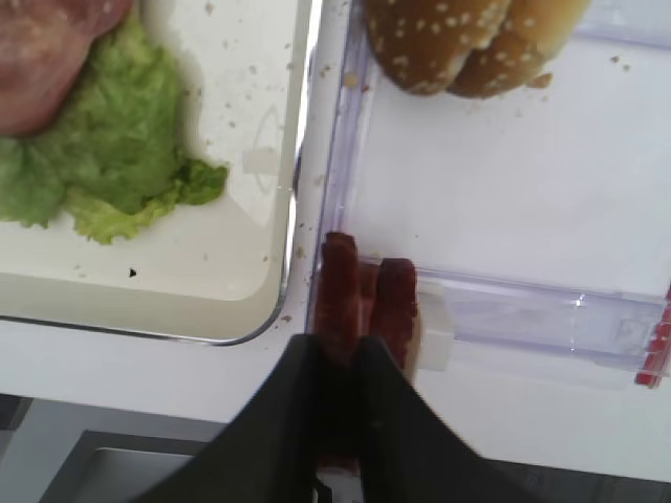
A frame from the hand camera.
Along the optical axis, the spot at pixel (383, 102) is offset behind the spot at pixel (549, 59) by 8.1 centimetres.
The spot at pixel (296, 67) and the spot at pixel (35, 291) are 15.7 centimetres apart.
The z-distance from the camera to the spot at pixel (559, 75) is 21.3 centimetres.
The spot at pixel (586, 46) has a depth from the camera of 20.9 centimetres.
